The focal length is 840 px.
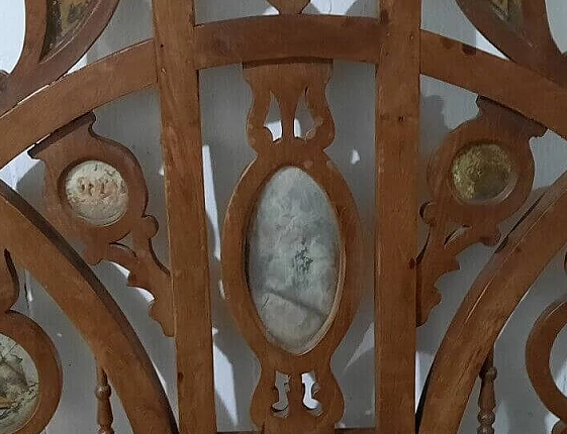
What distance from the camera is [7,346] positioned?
0.81 meters

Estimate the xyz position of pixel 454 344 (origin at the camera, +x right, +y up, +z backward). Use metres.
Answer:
(0.16, -0.12, -0.79)

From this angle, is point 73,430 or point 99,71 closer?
point 99,71

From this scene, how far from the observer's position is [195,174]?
738 millimetres

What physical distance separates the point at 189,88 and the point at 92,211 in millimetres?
155

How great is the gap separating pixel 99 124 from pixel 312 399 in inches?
13.9

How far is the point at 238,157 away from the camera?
34.4 inches

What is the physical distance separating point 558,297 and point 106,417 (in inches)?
19.6

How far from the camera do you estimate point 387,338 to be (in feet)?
2.53

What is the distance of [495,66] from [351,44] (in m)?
0.13

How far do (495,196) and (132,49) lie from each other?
356 mm

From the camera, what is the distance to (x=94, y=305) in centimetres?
78

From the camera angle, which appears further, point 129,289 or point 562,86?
point 129,289

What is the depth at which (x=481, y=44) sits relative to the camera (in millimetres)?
864

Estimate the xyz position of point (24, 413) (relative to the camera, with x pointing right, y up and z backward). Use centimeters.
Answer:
(-25, -19, -81)

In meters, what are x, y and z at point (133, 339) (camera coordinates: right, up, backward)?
(-0.14, -0.12, -0.79)

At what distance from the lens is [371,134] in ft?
2.83

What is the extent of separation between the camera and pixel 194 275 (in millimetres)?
755

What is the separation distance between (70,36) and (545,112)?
42 cm

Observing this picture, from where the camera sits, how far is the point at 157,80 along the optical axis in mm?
729

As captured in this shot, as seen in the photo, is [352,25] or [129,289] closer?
[352,25]
